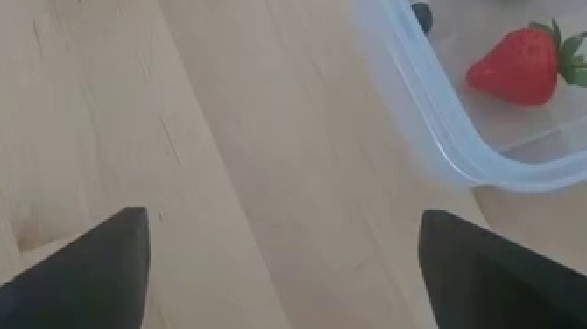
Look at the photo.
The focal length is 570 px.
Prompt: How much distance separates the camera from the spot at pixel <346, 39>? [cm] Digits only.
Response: 26.8

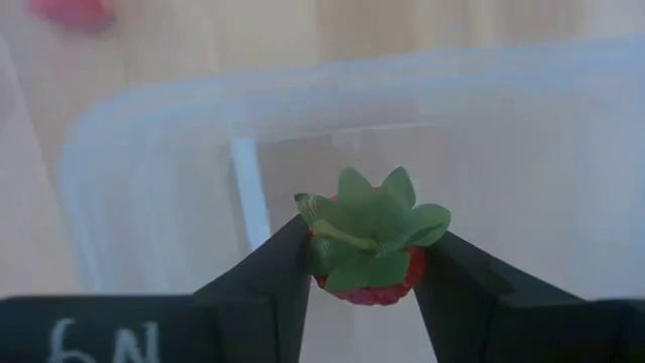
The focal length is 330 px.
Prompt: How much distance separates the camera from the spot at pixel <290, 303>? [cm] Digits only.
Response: 7.8

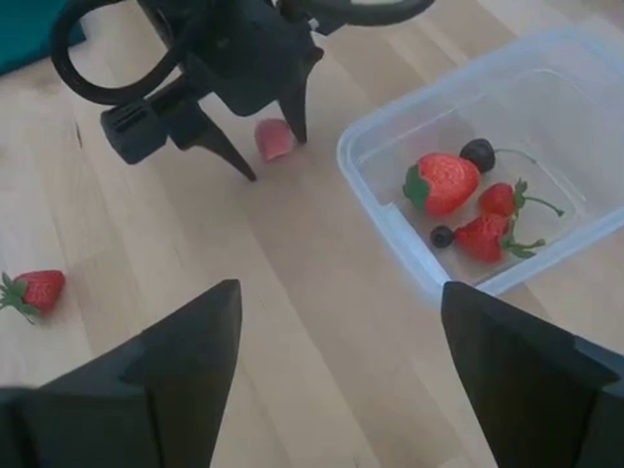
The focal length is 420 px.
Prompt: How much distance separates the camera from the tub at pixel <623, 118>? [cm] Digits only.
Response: 25.3

